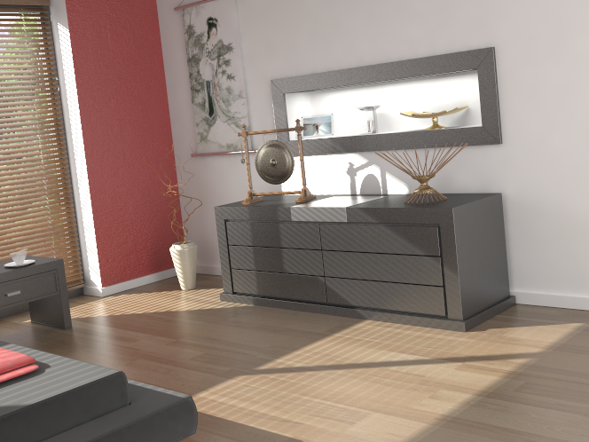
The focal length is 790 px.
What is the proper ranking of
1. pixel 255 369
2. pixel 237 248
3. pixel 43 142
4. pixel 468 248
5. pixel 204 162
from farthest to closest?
pixel 204 162 > pixel 43 142 > pixel 237 248 > pixel 468 248 > pixel 255 369

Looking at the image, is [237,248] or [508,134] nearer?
[508,134]

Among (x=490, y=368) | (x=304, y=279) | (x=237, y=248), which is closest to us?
(x=490, y=368)

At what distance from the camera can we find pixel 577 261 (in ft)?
13.3

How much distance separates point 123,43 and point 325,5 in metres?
1.65

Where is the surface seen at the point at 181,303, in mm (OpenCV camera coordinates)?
(-729, 533, 5065)

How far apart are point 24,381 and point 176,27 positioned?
357cm

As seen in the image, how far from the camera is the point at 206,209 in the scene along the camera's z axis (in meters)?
5.86

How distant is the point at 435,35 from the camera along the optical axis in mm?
4349

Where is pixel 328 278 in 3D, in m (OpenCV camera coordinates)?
(0.19, 0.32, 4.43)

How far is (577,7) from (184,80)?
2.93 metres

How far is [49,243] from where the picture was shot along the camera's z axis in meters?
5.40

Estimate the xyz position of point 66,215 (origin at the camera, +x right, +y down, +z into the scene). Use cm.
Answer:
(-161, -4, 549)

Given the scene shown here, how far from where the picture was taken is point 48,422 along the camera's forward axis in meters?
2.55

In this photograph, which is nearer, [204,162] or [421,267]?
[421,267]

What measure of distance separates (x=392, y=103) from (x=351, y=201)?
0.82 m

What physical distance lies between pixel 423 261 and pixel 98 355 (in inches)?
68.5

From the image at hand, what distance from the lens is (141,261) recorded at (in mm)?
5778

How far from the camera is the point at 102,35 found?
5.48m

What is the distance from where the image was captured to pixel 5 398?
8.53ft

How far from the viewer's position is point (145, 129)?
227 inches

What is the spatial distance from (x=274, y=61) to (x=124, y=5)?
4.27 feet

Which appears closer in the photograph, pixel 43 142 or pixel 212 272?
pixel 43 142
